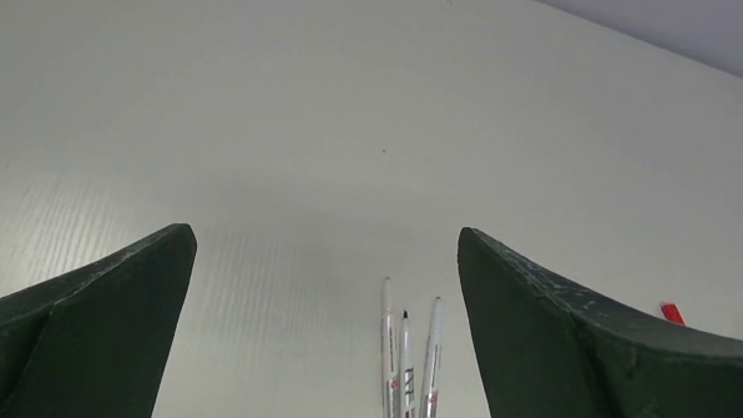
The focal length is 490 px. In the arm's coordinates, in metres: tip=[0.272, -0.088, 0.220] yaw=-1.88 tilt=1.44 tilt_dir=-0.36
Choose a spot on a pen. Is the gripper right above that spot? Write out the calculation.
Pen: pixel (434, 338)
Going straight down, the gripper lands at: (232, 369)
Gap right in the image ≈ 0.147 m
Gap up in the image ≈ 0.032 m
Image right, in the arm's axes = (cos(yaw), sin(yaw)) = (cos(-1.88), sin(-1.88)) = (-0.304, -0.953)
Image up, in the arm's axes = (-sin(yaw), cos(yaw)) = (0.953, -0.304)
Move = gap right × image right + gap up × image up = 0.147 × (-0.304, -0.953) + 0.032 × (0.953, -0.304) = (-0.014, -0.150) m
New position = tip + move = (0.272, -0.088) + (-0.014, -0.150) = (0.258, -0.238) m
Distance to move = √((-0.014)² + (-0.150)²) = 0.151 m
Lined up (within 0.02 m)? 0.151 ≥ 0.02, so no
